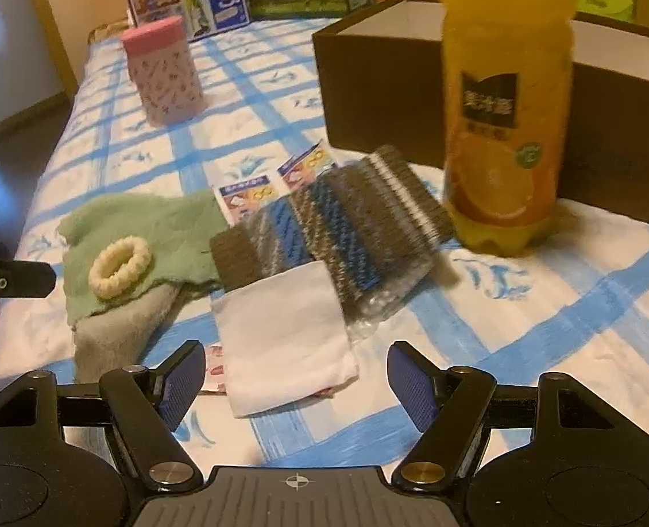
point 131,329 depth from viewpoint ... 0.25 m.
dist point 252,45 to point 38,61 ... 2.36 m.
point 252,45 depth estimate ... 0.77 m.
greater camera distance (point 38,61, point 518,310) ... Point 38,61.
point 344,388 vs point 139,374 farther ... Point 344,388.
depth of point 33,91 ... 2.24 m.
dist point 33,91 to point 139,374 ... 3.10 m.
